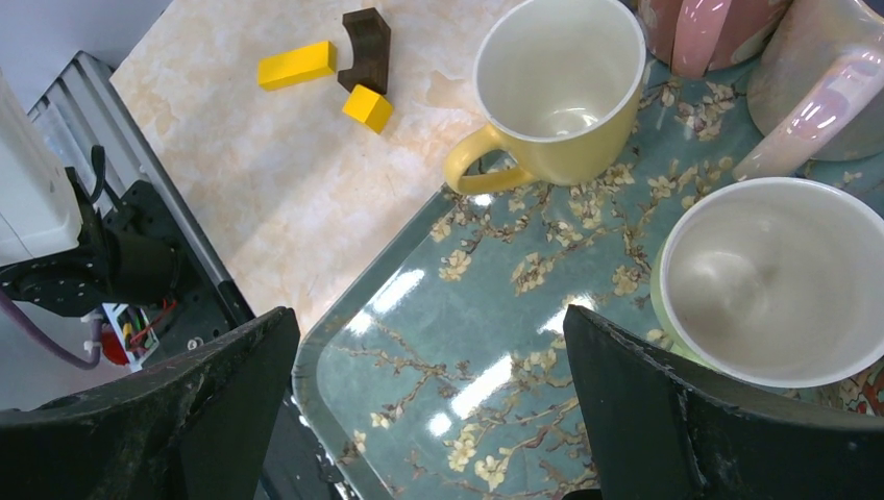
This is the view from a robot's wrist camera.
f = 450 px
Q: With the camera's leftward direction counted as positive, is the sideways correction the gripper needs to line up with the mug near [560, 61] negative or positive?
a) negative
b) positive
A: a) negative
Q: In an image editor, if I drag the gripper horizontally until it overlaps the mug, which direction, right or left, do I drag?
a) right
b) left
A: a) right
